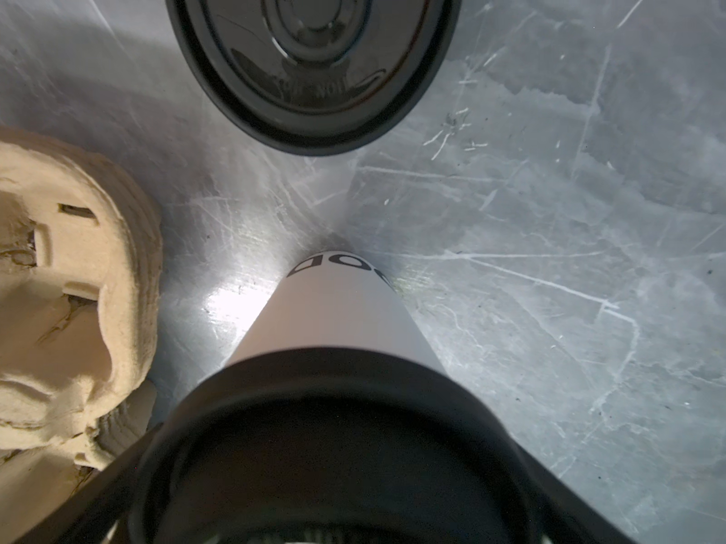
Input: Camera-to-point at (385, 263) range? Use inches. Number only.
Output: 6.5
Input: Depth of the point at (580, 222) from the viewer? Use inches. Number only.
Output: 6.5
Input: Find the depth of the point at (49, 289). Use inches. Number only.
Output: 5.4
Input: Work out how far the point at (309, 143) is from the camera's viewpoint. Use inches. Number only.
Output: 4.2
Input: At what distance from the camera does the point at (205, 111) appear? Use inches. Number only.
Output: 5.2
